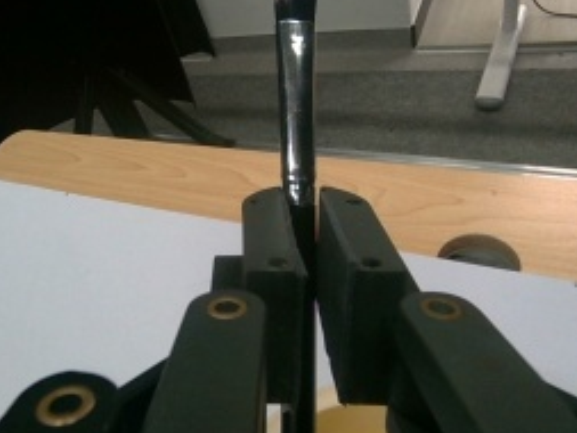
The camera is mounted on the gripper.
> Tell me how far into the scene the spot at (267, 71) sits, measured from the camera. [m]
1.725 m
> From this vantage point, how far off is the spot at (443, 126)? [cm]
134.8 cm
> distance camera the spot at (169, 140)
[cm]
159.8 cm
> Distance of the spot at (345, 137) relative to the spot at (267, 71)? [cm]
48.4 cm
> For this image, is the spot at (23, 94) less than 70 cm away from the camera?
nope
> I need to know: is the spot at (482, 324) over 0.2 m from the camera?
nope
